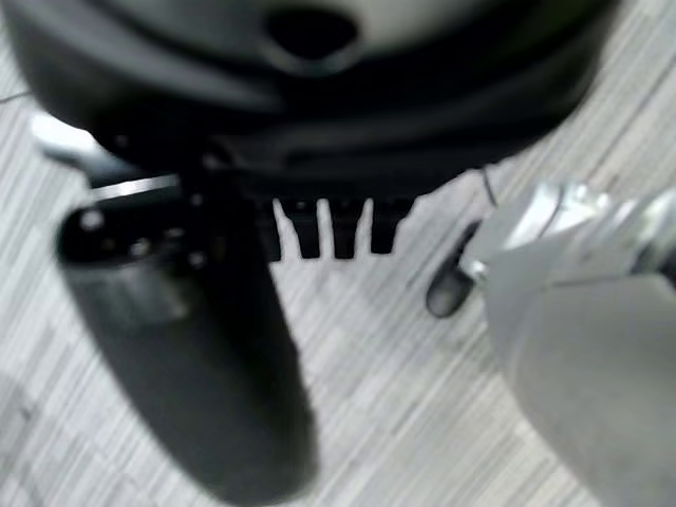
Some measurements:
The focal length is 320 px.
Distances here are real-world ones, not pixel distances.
direct distance point (419, 295)–point (314, 240) ... 19.0 in
Euclidean distance point (57, 43) to point (269, 414) ... 2.9 in
closer one (point (314, 240), point (614, 100)) ... point (314, 240)
measured depth of point (419, 295) ... 23.7 in
farther from lens, point (496, 308) or point (358, 415) ... point (358, 415)
